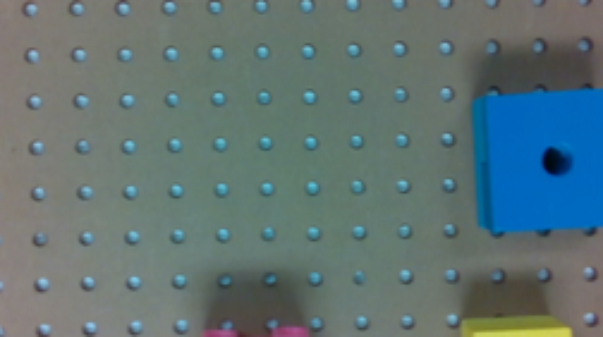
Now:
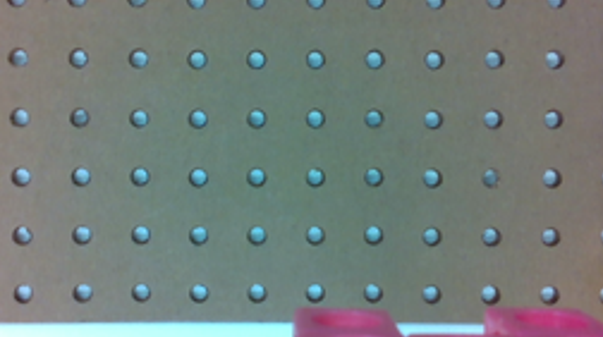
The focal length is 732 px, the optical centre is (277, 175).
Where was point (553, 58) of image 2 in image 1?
[404, 184]
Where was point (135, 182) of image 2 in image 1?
[84, 288]
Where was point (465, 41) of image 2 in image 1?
[336, 174]
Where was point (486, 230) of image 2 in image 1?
[358, 318]
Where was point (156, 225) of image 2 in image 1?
[102, 321]
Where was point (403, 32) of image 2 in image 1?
[288, 167]
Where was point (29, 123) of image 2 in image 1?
[1, 244]
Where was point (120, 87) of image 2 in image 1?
[71, 215]
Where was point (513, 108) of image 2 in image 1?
[374, 224]
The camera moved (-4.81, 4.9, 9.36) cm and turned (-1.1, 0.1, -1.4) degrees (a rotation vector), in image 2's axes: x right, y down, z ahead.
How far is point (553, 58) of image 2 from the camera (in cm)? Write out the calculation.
In image 1: (404, 184)
Lens distortion: small
Without the rotation = (404, 184) rotated by (1.1, -0.1, 1.4) degrees = (403, 173)
Parallax in x = 403 - 553 = -150 px
Pixels from centre = 403 - 277 = 126 px
Depth = (focal length * move right - pixels from centre * move ahead) / parallax = (732 * (-4.81) - 126 * 9.36) / (-150) = (-3520.92 - 1179.36) / (-150) = -4700.28 / (-150) = 31.3 cm
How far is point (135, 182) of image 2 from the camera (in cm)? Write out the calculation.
In image 1: (84, 288)
Lens distortion: small
Without the rotation = (84, 288) rotated by (1.1, -0.1, 1.4) degrees = (81, 269)
Parallax in y = 269 - 182 = 87 px
Pixels from centre = 269 - 175 = 94 px
Depth = (focal length * move down - pixels from centre * move ahead) / parallax = (732 * 4.9 - 94 * 9.36) / 87 = (3586.8 - 879.84) / 87 = 2706.96 / 87 = 31.1 cm
